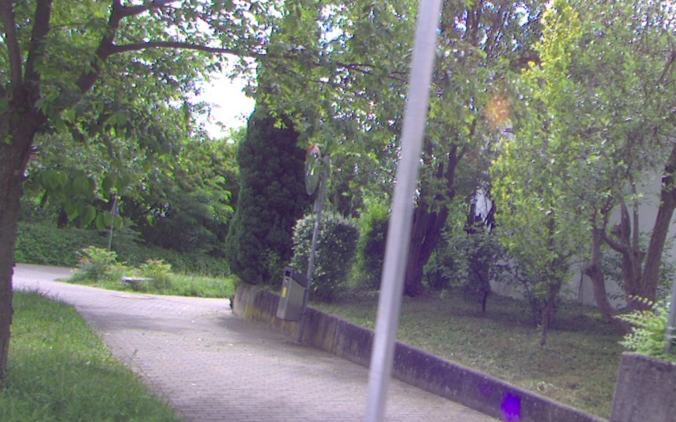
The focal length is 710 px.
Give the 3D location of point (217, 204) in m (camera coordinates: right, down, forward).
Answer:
(-5.08, -0.20, 32.50)

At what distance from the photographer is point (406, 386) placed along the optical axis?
8691 millimetres

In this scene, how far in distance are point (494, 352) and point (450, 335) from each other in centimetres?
138

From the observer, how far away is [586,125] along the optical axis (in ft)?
26.2

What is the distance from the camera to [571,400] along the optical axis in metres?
6.59

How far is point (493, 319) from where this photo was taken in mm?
11593

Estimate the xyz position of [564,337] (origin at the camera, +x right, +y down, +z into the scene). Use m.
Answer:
(3.35, 1.80, 10.04)

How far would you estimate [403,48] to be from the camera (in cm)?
168

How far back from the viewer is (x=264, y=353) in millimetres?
10468

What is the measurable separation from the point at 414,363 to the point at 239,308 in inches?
317

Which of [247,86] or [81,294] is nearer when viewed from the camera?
[247,86]

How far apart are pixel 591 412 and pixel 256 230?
10.3 m

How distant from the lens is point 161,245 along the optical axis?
32.6m

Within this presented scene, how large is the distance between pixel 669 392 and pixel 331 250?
9.29 meters

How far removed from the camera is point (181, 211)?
3273 cm

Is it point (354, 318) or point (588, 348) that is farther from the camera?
point (354, 318)

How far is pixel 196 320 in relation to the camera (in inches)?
572

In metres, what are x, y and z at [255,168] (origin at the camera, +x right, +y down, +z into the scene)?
(-1.67, -0.84, 15.65)

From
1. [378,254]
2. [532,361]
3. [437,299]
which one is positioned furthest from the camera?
[378,254]

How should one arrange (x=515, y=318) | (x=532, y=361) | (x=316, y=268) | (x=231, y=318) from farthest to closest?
(x=231, y=318) > (x=316, y=268) > (x=515, y=318) > (x=532, y=361)

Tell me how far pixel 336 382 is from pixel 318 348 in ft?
11.0

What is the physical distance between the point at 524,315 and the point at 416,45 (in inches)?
433

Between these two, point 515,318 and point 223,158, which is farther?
point 223,158
